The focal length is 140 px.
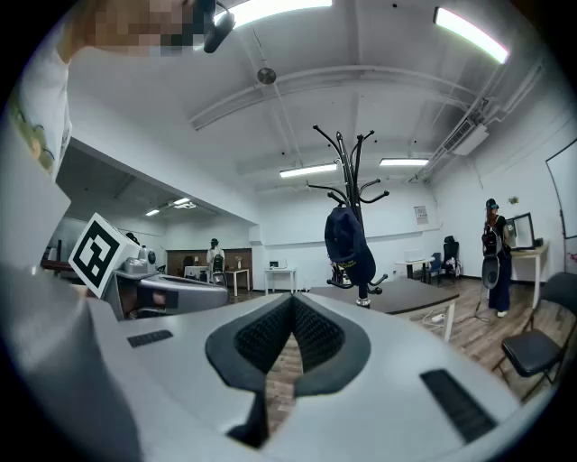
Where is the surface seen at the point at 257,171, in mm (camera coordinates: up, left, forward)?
(1438, 821, 3264)

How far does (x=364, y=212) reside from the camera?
3.460 meters

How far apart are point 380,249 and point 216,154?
15.169 feet

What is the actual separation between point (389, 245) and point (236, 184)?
14.313 feet

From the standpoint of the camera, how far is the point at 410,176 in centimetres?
292.5

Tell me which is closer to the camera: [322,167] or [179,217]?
[322,167]

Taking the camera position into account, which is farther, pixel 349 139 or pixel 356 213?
pixel 349 139

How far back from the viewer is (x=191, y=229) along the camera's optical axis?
4622 millimetres

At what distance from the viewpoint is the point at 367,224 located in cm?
341.1

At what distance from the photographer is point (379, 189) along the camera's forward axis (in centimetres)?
339.0

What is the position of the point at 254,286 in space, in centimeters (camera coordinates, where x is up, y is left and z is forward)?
(-177.3, 107.1, 391.0)

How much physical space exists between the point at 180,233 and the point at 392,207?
7545 mm

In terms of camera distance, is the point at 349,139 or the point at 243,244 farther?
the point at 243,244

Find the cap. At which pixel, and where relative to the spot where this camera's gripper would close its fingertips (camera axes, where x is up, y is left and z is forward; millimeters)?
(347, 236), offset (27, -187, 297)

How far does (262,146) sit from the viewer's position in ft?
8.731

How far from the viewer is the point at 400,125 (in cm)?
184.5

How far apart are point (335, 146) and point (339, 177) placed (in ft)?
10.776

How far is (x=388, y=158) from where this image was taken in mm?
2106
